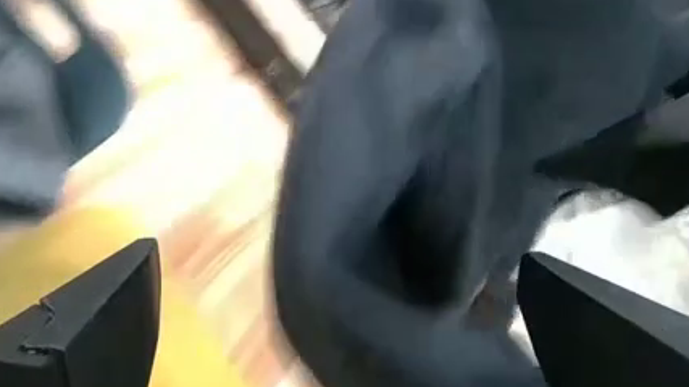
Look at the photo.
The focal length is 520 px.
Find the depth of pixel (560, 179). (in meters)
Roughly 0.207 m from the viewpoint.

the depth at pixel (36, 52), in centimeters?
That's 33.8 cm.

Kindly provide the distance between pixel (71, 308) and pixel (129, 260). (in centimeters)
About 2.1 cm.

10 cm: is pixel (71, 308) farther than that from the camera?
no

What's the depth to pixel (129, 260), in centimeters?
The camera is 9.0 cm from pixel (129, 260).

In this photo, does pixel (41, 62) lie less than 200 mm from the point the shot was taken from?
no

